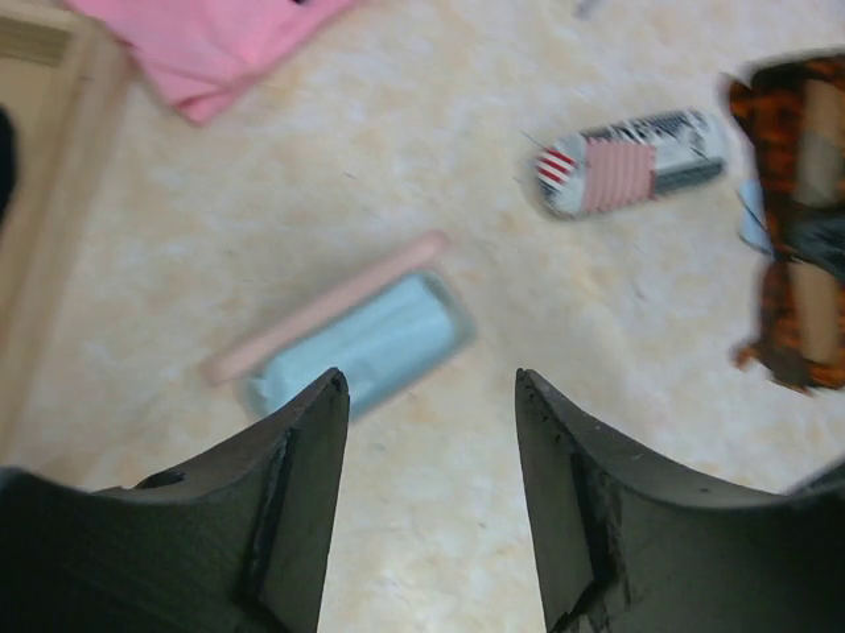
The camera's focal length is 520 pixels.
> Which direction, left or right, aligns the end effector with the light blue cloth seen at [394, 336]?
To grasp the light blue cloth seen at [394, 336], the jaws have to slide left.
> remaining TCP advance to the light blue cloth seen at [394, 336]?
Moving straight along its axis, the tool tip reaches the level of the light blue cloth seen at [394, 336] after 14.4cm.
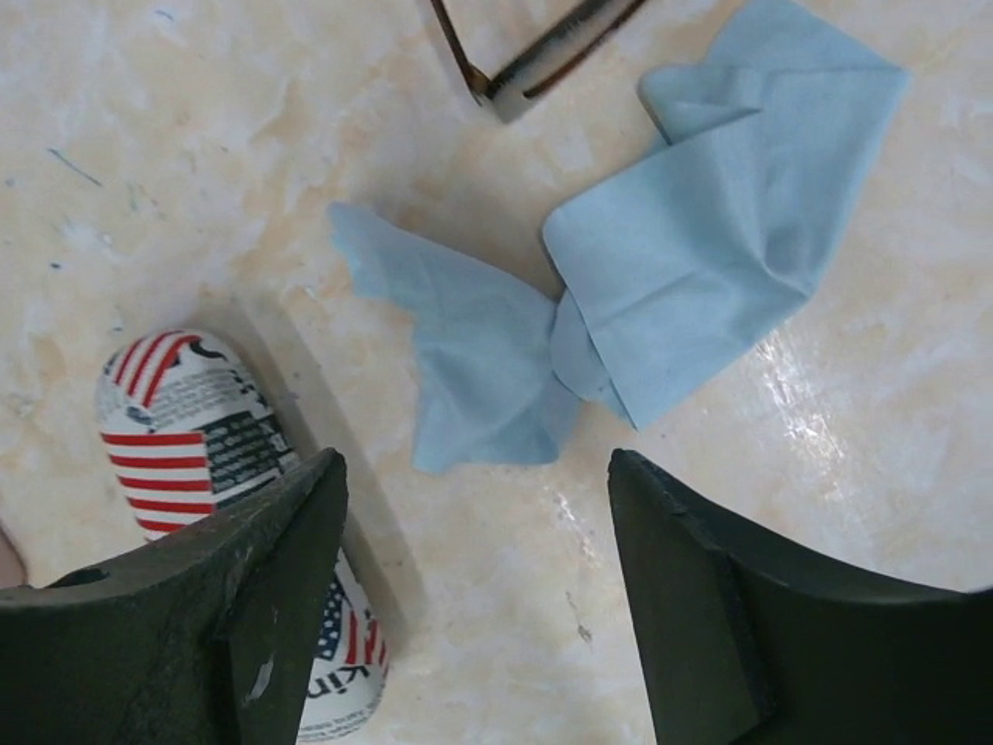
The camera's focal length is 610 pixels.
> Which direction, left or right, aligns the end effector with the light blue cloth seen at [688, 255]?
To grasp the light blue cloth seen at [688, 255], the jaws have to slide right.
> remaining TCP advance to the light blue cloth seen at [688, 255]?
Moving straight along its axis, the tool tip reaches the level of the light blue cloth seen at [688, 255] after 7.4cm.
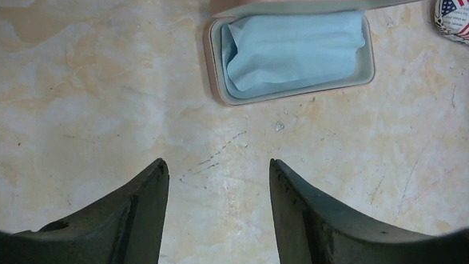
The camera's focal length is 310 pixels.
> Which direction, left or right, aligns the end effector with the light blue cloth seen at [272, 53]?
To grasp the light blue cloth seen at [272, 53], the jaws have to slide right.
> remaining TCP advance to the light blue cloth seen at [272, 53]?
Moving straight along its axis, the tool tip reaches the level of the light blue cloth seen at [272, 53] after 13.7cm.
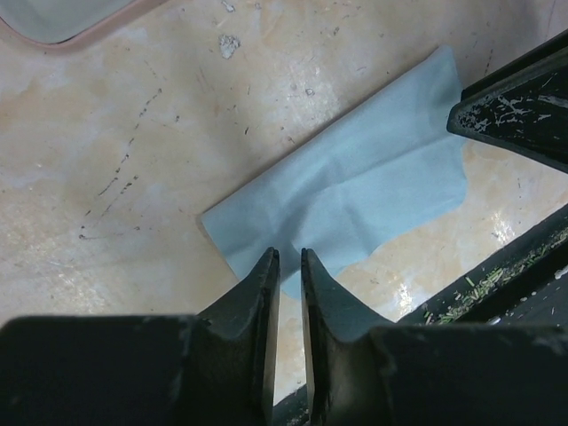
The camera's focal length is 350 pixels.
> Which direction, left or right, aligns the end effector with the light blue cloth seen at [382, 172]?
To grasp the light blue cloth seen at [382, 172], the jaws have to slide right.
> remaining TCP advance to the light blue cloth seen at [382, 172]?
Moving straight along its axis, the tool tip reaches the level of the light blue cloth seen at [382, 172] after 4.2cm.
